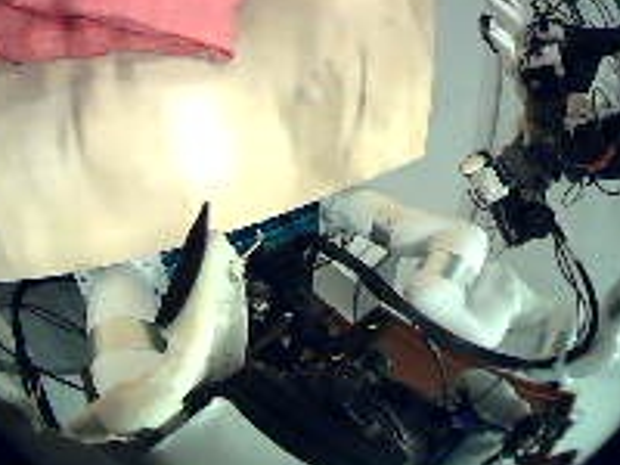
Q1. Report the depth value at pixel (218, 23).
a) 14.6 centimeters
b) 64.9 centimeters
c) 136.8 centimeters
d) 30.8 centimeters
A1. a

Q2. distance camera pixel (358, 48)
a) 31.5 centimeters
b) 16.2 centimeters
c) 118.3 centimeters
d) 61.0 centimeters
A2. a

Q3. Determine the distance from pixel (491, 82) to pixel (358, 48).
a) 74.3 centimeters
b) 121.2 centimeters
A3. a

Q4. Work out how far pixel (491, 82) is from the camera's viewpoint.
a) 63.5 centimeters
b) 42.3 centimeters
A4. a

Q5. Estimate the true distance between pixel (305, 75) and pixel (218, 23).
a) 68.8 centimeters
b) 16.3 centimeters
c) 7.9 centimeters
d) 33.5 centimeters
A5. b

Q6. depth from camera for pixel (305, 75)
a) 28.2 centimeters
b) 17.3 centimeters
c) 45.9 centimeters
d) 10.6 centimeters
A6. a

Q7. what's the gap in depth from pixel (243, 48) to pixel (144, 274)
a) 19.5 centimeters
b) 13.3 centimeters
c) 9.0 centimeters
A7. c

